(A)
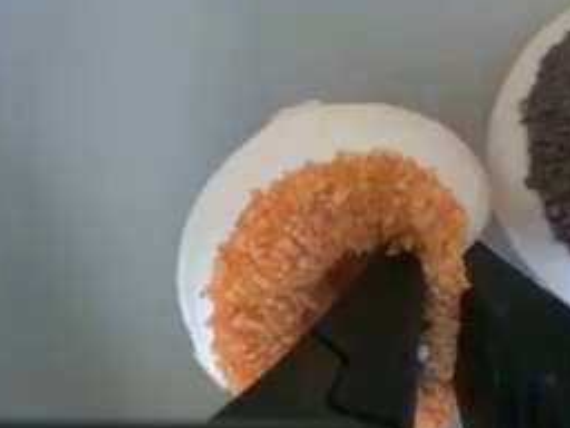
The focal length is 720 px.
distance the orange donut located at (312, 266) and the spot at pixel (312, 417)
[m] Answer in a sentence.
From the orange donut located at (312, 266) to the spot at pixel (312, 417) it is 0.036m.

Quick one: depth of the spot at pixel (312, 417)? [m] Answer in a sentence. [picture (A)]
Along the camera's viewing axis, the spot at pixel (312, 417) is 0.060m out.

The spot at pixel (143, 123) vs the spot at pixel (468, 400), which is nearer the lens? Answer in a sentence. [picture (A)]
When the spot at pixel (143, 123) and the spot at pixel (468, 400) are compared by distance to the camera, the closer is the spot at pixel (468, 400).

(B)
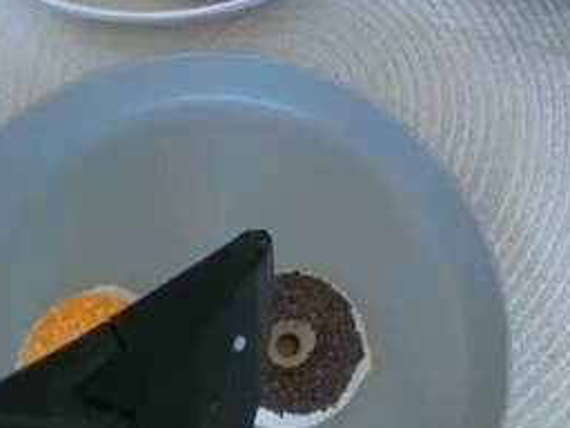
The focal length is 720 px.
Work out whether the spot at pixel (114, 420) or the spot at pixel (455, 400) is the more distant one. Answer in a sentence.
Between the spot at pixel (455, 400) and the spot at pixel (114, 420), the one that lies farther from the camera is the spot at pixel (455, 400).

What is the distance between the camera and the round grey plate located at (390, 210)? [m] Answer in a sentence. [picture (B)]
The round grey plate located at (390, 210) has a depth from the camera of 0.263m.

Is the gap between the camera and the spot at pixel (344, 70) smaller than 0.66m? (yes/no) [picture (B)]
Yes

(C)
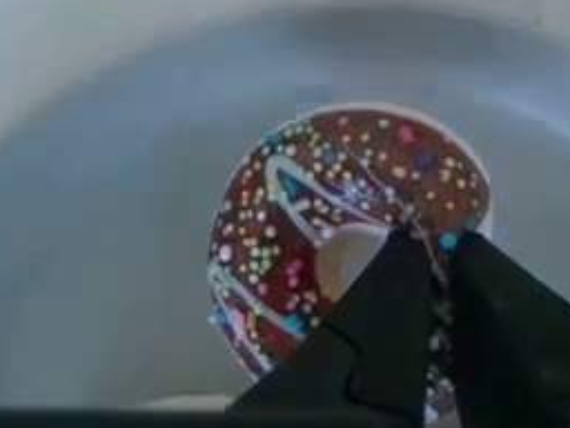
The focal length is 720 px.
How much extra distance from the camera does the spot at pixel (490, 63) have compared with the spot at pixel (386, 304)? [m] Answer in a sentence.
The distance from the camera to the spot at pixel (490, 63) exceeds that to the spot at pixel (386, 304) by 0.052m.

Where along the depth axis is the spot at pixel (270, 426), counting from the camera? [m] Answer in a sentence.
From the viewpoint of this photo, the spot at pixel (270, 426) is 0.038m away.

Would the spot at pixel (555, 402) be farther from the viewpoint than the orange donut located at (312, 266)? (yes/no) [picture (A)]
No

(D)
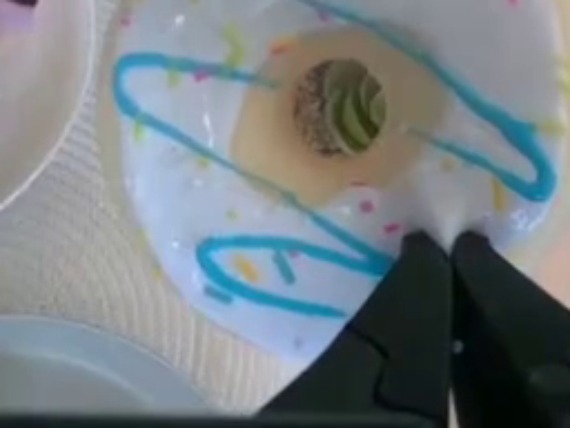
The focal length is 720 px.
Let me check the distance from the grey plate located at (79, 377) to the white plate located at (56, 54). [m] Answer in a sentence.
The vector from the grey plate located at (79, 377) to the white plate located at (56, 54) has a length of 0.122m.

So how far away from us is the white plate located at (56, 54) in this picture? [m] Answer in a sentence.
The distance between the lens and the white plate located at (56, 54) is 0.285m.

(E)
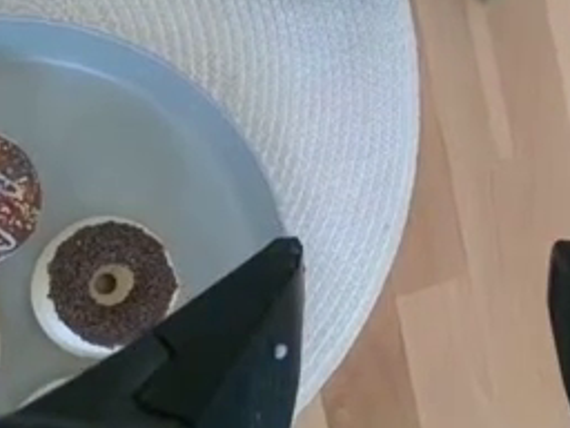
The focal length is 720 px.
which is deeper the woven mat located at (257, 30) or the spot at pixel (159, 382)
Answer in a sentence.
As for the woven mat located at (257, 30) and the spot at pixel (159, 382), the farther away is the woven mat located at (257, 30).

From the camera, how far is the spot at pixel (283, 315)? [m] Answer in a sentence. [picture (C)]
The spot at pixel (283, 315) is at a depth of 0.125m.

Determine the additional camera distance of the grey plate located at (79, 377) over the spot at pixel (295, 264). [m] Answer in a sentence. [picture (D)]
The grey plate located at (79, 377) is more remote from the camera than the spot at pixel (295, 264) by 0.159m.

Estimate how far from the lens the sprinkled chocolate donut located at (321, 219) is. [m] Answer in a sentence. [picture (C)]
The distance between the lens and the sprinkled chocolate donut located at (321, 219) is 0.121m.

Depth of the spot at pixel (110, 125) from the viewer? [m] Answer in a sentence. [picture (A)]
The spot at pixel (110, 125) lies at roughly 0.127m from the camera.

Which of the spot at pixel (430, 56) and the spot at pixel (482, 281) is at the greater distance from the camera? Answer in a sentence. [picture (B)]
Of the spot at pixel (430, 56) and the spot at pixel (482, 281), the camera is farther from the spot at pixel (430, 56).

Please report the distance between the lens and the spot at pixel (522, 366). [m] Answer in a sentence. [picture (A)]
The spot at pixel (522, 366) appears at a camera distance of 0.068m.

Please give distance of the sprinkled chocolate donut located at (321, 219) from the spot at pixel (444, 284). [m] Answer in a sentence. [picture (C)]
The straight-line distance between the sprinkled chocolate donut located at (321, 219) and the spot at pixel (444, 284) is 0.025m.

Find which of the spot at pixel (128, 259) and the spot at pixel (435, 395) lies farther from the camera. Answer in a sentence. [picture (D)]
Of the spot at pixel (128, 259) and the spot at pixel (435, 395), the camera is farther from the spot at pixel (128, 259).

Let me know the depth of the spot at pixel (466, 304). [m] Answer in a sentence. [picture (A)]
The estimated depth of the spot at pixel (466, 304) from the camera is 0.087m.

